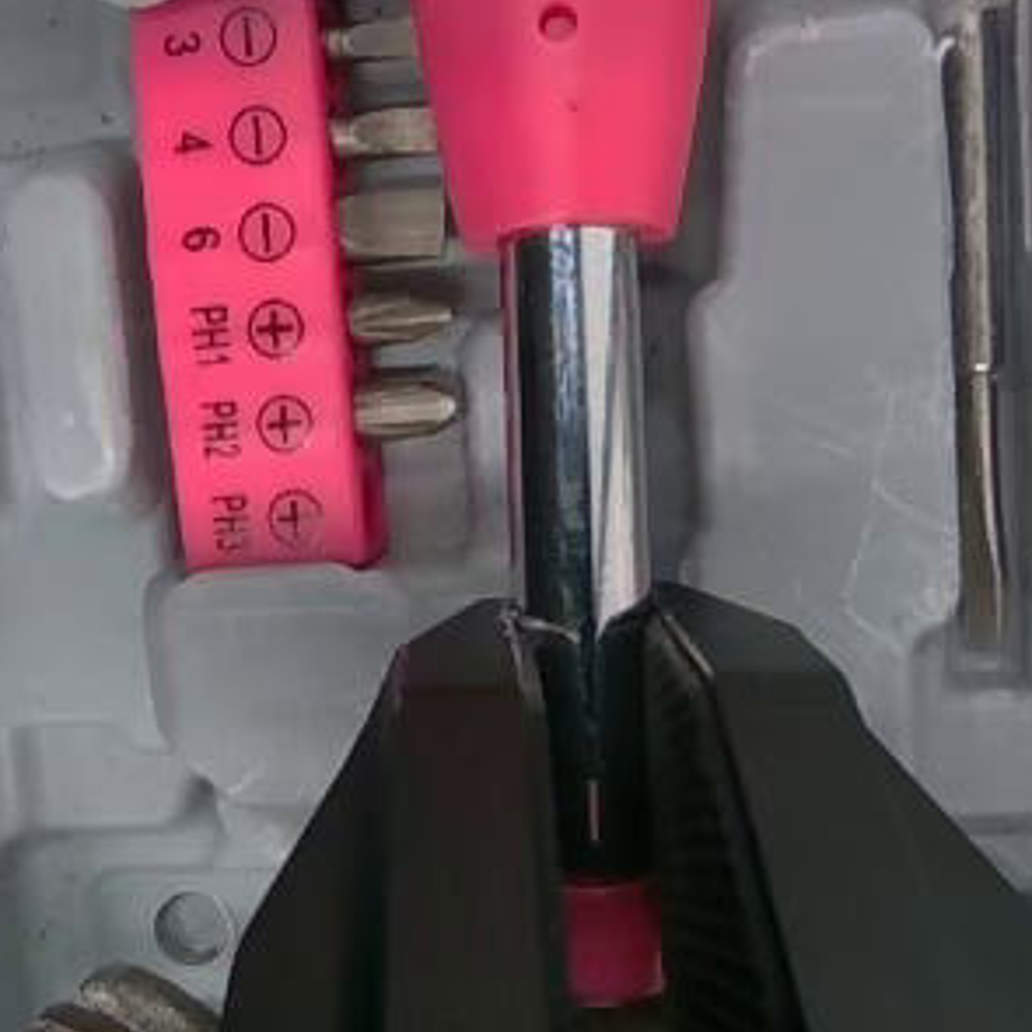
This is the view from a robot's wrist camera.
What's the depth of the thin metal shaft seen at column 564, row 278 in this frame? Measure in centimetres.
9.4
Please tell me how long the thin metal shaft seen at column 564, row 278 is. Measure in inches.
1.7
